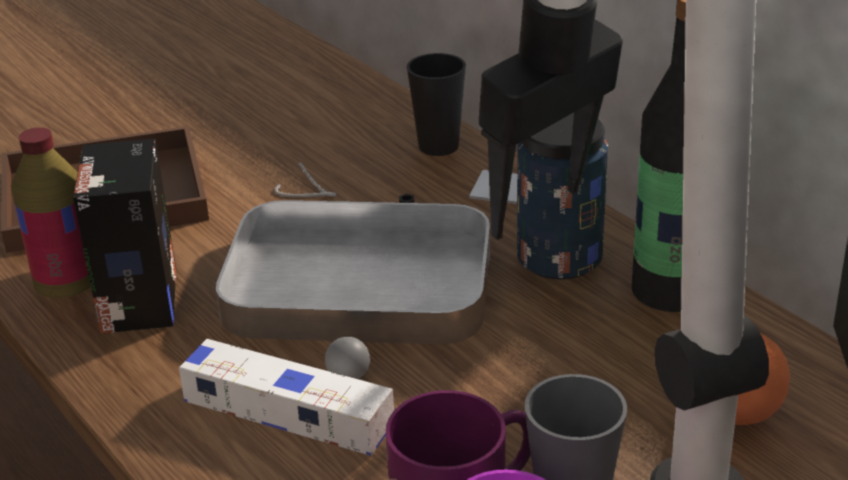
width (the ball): 0.04 metres
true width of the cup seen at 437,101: 0.06 metres
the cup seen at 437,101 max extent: 0.12 metres
